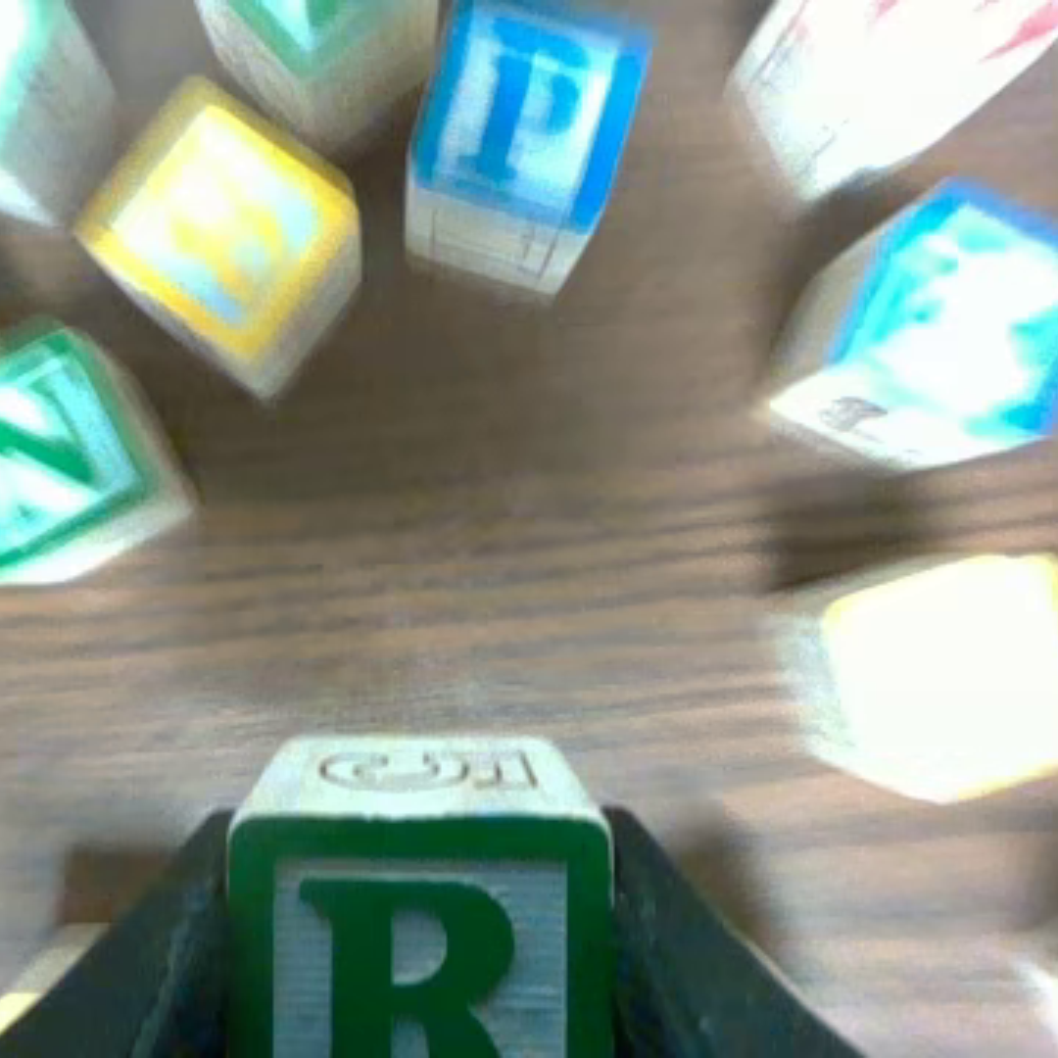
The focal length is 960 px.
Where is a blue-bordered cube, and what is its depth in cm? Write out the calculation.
Location: (533, 92)
Edges: (423, 109), (617, 169)
Size in pixels = √((617 - 423)² + (169 - 109)²) = 203 px
Actual size ≈ 3.1 cm
Distance from the camera = focal length · actual size / size in pixels = 960 · 3.1 / 203 = 14.7 cm
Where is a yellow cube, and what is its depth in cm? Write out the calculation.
Location: (944, 674)
Edges: (921, 563), (976, 795)
Size in pixels = √((976 - 921)² + (795 - 563)²) = 238 px
Actual size ≈ 3.6 cm
Distance from the camera = focal length · actual size / size in pixels = 960 · 3.6 / 238 = 14.5 cm
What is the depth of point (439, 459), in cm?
17.5
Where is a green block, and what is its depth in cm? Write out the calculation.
Location: (415, 841)
Edges: (230, 897), (609, 897)
Size in pixels = 609 - 230 = 379 px
Actual size ≈ 2.9 cm
Distance from the camera = focal length · actual size / size in pixels = 960 · 2.9 / 379 = 7.3 cm
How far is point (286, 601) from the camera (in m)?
0.173
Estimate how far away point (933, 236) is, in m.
0.147
